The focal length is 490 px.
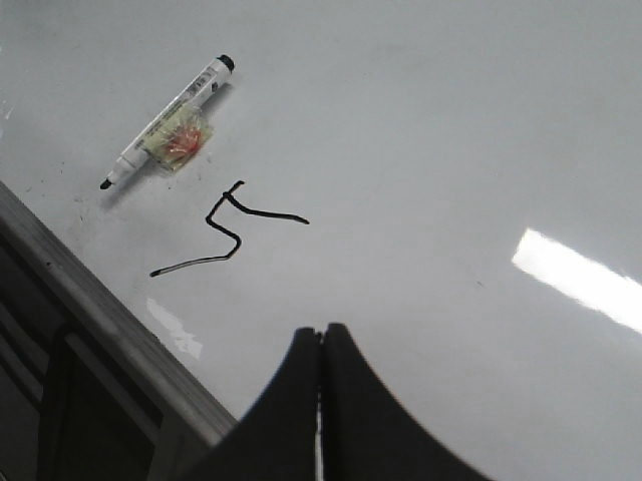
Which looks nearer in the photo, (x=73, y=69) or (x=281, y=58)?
(x=281, y=58)

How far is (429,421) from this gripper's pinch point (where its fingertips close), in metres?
0.155

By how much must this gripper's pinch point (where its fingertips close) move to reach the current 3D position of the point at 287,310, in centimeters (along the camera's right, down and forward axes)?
(-2.3, 1.6, 17.7)

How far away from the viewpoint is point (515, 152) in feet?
0.986

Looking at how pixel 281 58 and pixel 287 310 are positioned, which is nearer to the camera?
pixel 287 310

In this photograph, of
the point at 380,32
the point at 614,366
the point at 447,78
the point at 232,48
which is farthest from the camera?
the point at 232,48

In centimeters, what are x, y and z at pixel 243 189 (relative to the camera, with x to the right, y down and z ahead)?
(-5.7, -2.8, 34.1)

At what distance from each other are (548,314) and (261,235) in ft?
0.572

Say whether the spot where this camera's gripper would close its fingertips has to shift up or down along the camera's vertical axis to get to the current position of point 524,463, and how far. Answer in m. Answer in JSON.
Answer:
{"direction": "down", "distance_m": 0.077}

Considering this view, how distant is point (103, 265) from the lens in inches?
13.31

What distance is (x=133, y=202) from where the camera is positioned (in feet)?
1.176

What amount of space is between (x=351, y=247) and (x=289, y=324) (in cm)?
6.0

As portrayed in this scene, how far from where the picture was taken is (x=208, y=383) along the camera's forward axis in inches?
11.19

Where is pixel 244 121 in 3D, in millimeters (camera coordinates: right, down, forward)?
(-61, -81, 369)

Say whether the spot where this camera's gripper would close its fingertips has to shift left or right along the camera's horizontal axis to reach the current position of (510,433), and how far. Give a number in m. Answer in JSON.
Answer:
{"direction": "right", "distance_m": 0.088}

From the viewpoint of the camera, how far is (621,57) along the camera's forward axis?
31.2cm

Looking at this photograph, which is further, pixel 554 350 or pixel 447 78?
pixel 447 78

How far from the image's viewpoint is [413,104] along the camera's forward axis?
33.5cm

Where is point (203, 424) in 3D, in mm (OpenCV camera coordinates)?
(-66, 106, 270)

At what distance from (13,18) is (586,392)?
0.603 m

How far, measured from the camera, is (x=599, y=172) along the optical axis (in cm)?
28.3

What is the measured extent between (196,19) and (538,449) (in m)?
0.412

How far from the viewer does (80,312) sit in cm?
32.0

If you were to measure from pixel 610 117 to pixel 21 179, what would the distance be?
0.425 meters

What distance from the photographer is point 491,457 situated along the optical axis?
235 millimetres

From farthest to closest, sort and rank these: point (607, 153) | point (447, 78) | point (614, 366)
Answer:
1. point (447, 78)
2. point (607, 153)
3. point (614, 366)

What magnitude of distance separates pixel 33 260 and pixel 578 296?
1.146 ft
